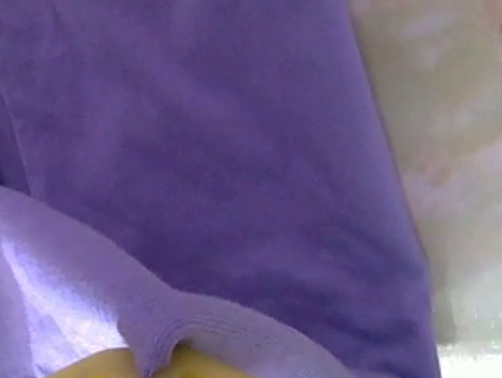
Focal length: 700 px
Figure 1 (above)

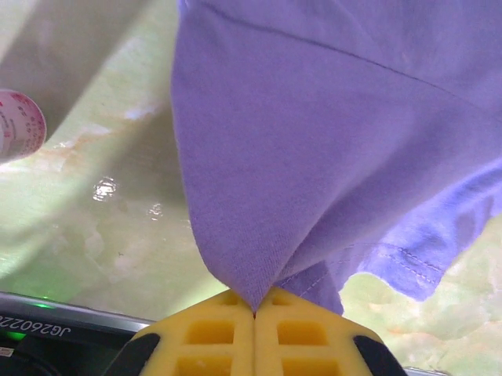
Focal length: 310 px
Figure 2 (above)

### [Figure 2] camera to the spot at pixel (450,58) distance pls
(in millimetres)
152 millimetres

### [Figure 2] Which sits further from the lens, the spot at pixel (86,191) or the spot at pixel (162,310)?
the spot at pixel (162,310)

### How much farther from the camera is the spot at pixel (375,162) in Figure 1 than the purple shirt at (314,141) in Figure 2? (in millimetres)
48 millimetres

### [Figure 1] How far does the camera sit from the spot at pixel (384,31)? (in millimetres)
188 millimetres

